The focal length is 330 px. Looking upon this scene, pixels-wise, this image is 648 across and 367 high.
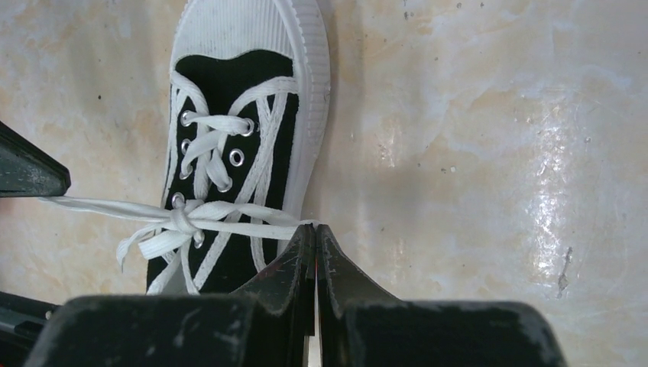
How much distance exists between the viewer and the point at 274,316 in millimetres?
40

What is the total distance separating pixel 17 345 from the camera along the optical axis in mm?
370

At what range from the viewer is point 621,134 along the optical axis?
0.473 ft

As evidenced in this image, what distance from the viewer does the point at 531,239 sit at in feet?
0.54

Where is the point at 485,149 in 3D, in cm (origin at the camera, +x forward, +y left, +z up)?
(16.6, -8.1, 1.8)

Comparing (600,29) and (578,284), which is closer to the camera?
(600,29)

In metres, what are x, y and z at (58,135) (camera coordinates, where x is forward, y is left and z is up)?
(0.288, 0.235, 0.044)

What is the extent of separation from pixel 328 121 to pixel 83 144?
0.22 m

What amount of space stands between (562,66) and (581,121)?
0.03 m

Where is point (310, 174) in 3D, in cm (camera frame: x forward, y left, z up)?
(19.5, 0.8, 0.6)

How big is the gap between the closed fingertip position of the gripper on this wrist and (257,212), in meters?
0.03

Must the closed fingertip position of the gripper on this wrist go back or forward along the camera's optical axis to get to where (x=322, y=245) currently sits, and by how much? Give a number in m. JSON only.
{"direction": "back", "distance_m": 0.036}

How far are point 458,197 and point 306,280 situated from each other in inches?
4.52

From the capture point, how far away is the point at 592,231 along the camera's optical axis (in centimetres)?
15.5

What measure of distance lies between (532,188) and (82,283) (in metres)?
0.38

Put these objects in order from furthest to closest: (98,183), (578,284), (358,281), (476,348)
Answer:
(98,183) → (578,284) → (358,281) → (476,348)

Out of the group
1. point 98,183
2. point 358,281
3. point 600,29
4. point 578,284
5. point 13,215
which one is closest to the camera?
point 358,281

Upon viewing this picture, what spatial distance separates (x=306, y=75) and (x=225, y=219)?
0.08 m

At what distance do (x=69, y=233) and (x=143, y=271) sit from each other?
0.315 feet

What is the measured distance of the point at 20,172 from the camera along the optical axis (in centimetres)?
17.3

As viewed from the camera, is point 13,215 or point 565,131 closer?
point 565,131

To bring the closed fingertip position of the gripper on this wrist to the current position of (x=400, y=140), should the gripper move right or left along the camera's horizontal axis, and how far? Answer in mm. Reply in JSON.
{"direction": "right", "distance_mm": 46}

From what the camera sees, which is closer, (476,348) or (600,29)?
(476,348)

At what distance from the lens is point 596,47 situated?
0.14 m

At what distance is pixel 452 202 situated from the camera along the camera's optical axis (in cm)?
17.6

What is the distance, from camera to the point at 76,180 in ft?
0.95

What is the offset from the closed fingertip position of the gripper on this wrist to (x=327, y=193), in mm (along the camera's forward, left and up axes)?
(53, -6, 16)
